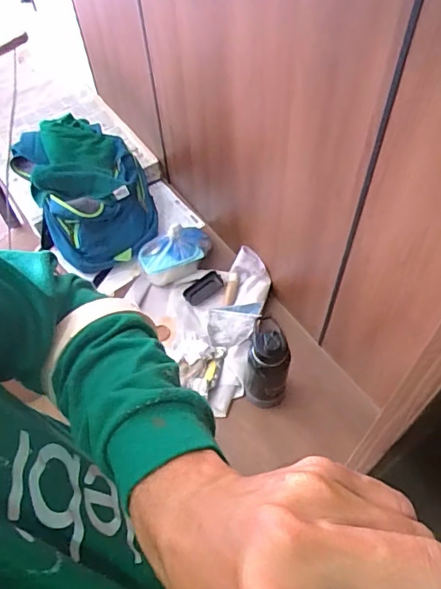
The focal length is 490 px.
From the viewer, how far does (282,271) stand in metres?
1.19

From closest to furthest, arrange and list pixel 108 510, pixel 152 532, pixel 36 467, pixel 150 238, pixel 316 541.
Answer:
pixel 316 541 < pixel 152 532 < pixel 36 467 < pixel 108 510 < pixel 150 238

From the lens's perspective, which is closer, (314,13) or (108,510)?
(108,510)

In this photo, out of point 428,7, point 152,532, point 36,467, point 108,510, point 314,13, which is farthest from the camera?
point 314,13

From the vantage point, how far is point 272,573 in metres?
0.15

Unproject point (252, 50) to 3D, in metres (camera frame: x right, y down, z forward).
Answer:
(0.060, -0.462, 0.936)

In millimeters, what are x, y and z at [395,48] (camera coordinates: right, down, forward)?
(210, -297, 600)

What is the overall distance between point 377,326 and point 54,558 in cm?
78.6

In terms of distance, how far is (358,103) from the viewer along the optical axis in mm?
707

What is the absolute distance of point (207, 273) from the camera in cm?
125.5

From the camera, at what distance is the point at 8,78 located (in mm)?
1478

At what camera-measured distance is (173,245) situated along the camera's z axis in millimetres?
1218

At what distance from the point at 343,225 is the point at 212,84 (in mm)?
474

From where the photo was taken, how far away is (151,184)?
1.40 m

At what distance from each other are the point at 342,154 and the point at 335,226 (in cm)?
14.9

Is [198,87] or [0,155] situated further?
[0,155]

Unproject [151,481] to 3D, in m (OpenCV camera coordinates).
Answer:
(-0.033, 0.089, 0.235)

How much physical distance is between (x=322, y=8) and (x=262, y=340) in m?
0.56

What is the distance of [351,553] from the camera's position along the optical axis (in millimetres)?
158

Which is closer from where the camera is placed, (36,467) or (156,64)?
(36,467)

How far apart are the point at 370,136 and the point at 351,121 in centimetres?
4.0

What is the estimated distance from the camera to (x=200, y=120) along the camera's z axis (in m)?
1.21

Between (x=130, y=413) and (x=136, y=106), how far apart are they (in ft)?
4.42
